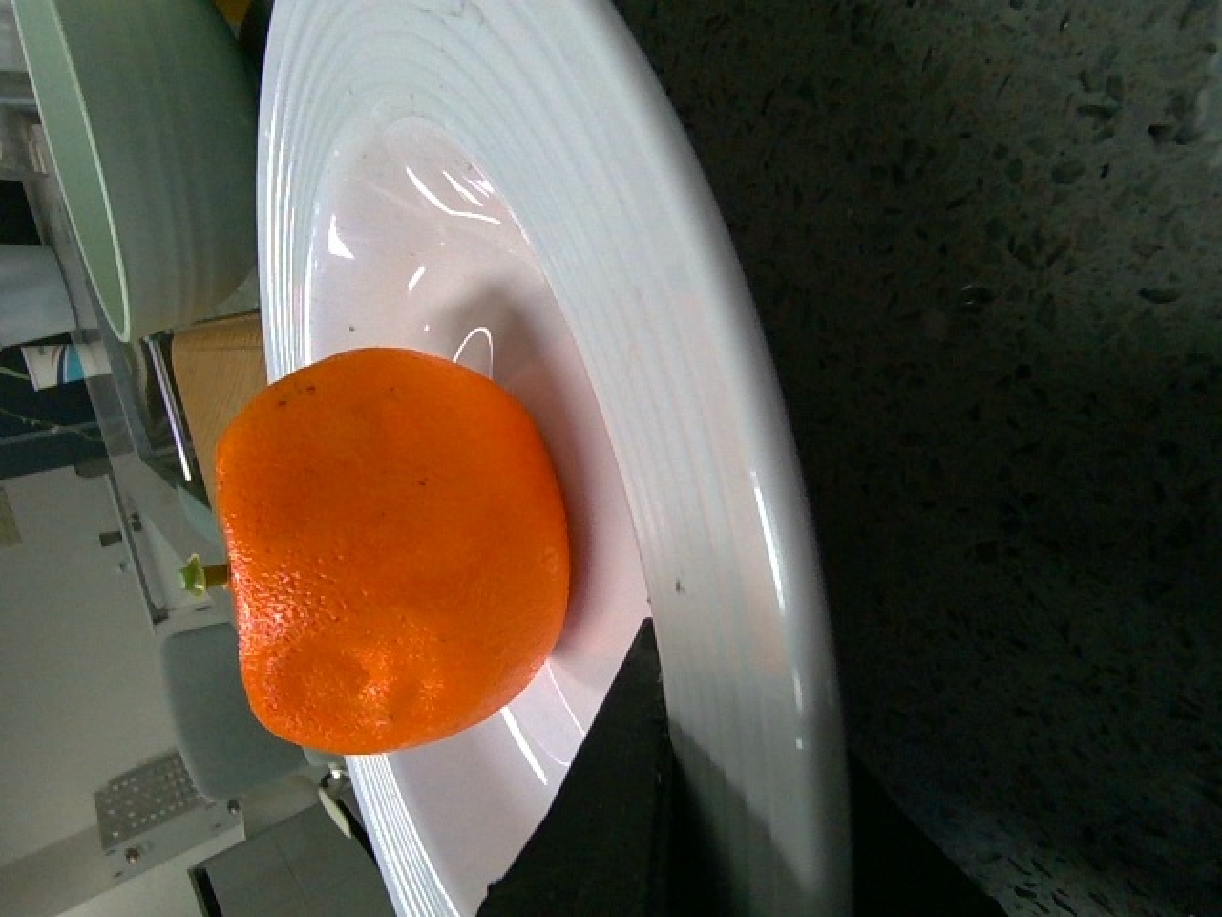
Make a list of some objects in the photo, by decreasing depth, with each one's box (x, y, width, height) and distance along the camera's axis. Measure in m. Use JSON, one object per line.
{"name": "light green bowl", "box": [13, 0, 245, 340], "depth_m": 0.213}
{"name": "orange fruit", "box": [218, 348, 351, 407], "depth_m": 0.122}
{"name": "white plate", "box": [260, 0, 590, 915], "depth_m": 0.083}

